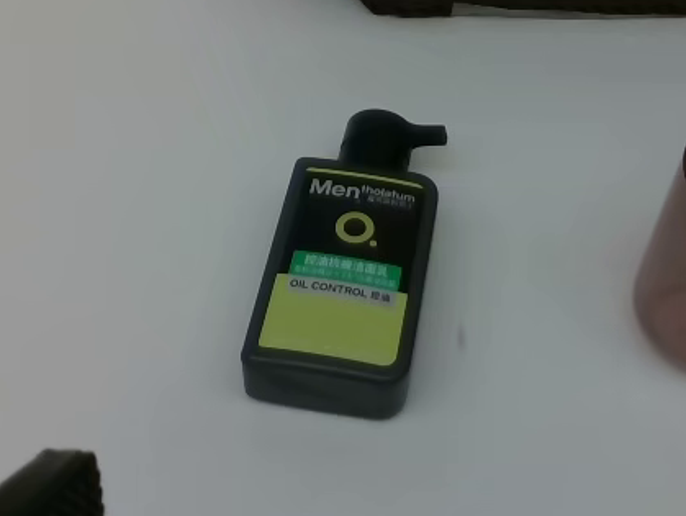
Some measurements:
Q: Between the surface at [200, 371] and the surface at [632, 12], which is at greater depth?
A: surface at [632, 12]
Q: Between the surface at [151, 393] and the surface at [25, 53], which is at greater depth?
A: surface at [25, 53]
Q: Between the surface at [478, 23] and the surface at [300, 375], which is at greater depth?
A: surface at [478, 23]
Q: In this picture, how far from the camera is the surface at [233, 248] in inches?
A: 17
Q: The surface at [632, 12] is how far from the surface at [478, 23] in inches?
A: 3
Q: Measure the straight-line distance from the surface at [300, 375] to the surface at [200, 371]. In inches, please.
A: 2
